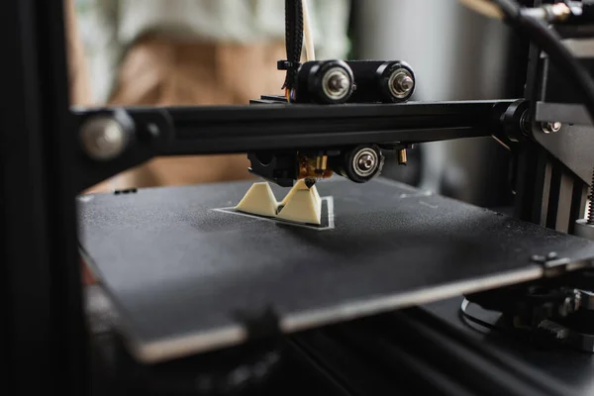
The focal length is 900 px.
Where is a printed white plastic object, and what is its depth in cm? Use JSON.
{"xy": [287, 207], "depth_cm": 53.5}
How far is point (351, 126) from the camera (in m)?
0.474
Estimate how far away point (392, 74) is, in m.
0.487
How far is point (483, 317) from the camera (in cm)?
52.2
